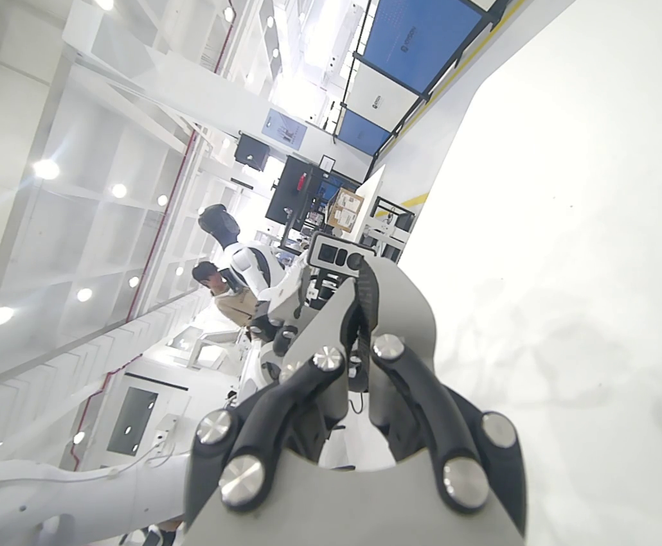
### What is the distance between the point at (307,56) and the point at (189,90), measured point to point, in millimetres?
2654

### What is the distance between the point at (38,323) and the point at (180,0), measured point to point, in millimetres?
5009

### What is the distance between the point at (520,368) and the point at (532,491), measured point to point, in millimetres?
89

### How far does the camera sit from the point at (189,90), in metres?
3.655

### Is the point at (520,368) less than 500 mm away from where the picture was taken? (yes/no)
Yes.

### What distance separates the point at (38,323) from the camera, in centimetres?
454.7

